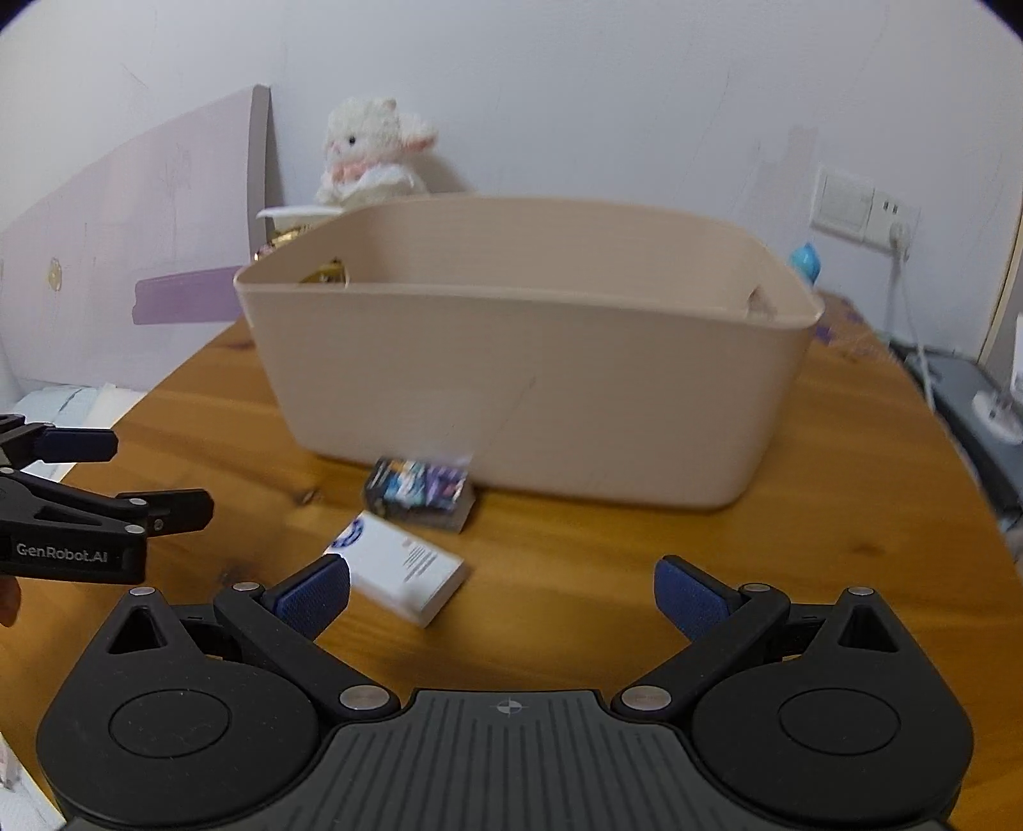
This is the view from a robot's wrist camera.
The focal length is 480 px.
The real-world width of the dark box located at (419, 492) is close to 0.033 m.
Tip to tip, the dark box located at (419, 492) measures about 0.056 m.
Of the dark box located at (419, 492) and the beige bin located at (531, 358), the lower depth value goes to the beige bin.
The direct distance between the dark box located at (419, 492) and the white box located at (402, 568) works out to 0.041 m.
